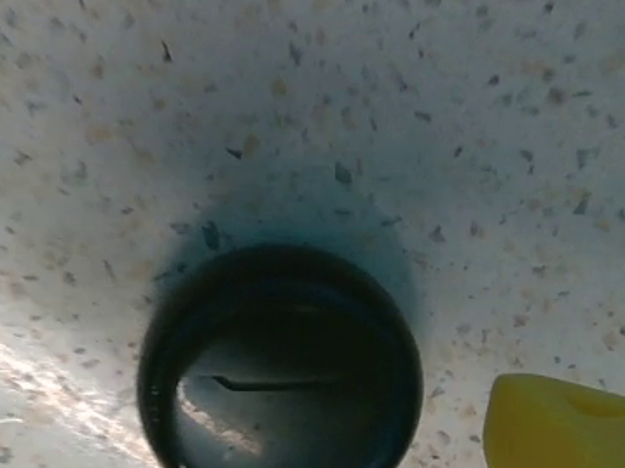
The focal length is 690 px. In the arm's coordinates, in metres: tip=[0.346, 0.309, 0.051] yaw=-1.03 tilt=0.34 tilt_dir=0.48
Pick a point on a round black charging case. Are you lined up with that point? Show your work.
Round black charging case: pixel (278, 383)
Going straight down, the gripper lands at: (220, 351)
Error right in the picture ≈ 0.009 m
Error up in the picture ≈ -0.007 m
Picture right, in the arm's axes = (cos(yaw), sin(yaw)) = (cos(-1.03), sin(-1.03)) = (0.515, -0.857)
Picture up, in the arm's axes = (-sin(yaw), cos(yaw)) = (0.857, 0.515)
Move = error right · picture right + error up · picture up = 0.009 · (0.515, -0.857) + (-0.007) · (0.857, 0.515) = (-0.001, -0.011) m
New position = tip + move = (0.346, 0.309) + (-0.001, -0.011) = (0.345, 0.298) m
Length of the move = √((-0.001)² + (-0.011)²) = 0.011 m
Lined up (within 0.02 m)? 0.011 < 0.02, so yes
